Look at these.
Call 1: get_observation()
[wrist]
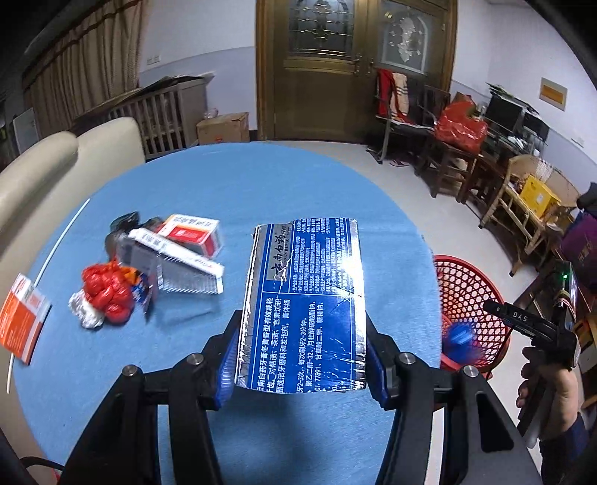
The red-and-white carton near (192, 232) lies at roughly twenty-eight centimetres from the camera.
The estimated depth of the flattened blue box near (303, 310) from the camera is nine centimetres.
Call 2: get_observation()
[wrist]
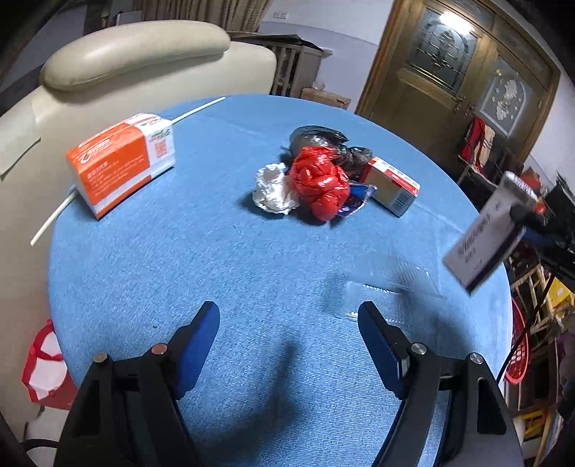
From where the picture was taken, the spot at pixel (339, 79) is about one hundred ninety-one centimetres away.
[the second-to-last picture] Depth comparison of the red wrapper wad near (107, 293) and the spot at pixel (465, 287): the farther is the spot at pixel (465, 287).
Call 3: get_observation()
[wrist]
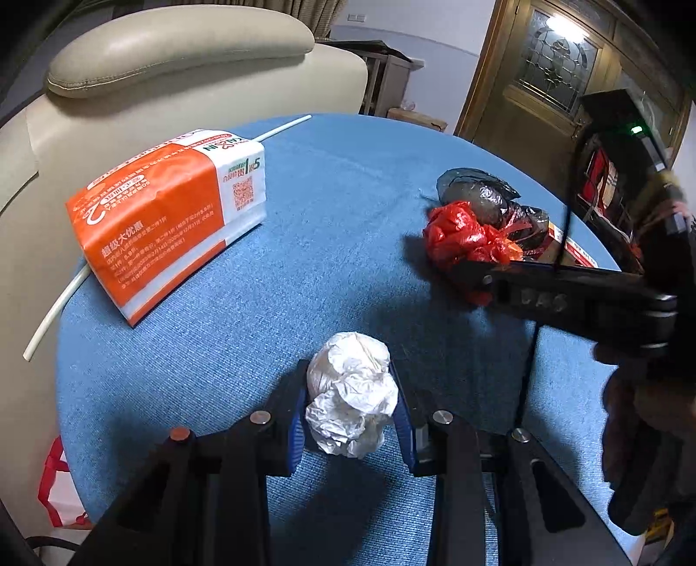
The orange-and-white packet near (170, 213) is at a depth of twelve centimetres.
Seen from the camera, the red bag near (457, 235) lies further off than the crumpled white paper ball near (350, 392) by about nine centimetres.
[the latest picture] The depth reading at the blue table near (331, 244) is twenty centimetres.
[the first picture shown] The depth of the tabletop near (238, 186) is forty-five centimetres.
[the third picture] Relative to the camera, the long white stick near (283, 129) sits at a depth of thirty-seven centimetres.
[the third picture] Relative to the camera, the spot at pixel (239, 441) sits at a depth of six centimetres.
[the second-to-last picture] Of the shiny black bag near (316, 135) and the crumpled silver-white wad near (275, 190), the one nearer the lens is the crumpled silver-white wad.
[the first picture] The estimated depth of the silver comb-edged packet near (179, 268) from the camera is twenty-two centimetres.
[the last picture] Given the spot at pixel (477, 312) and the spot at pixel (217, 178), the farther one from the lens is the spot at pixel (477, 312).
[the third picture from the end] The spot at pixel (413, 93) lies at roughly one hundred eighty-three centimetres from the camera.
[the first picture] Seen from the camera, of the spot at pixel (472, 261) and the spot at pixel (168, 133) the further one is the spot at pixel (168, 133).
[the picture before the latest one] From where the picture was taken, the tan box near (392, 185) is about twenty-seven centimetres away.
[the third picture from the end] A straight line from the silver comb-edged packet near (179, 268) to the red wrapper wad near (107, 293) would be eleven centimetres long.
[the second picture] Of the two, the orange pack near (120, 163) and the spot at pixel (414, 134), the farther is the spot at pixel (414, 134).
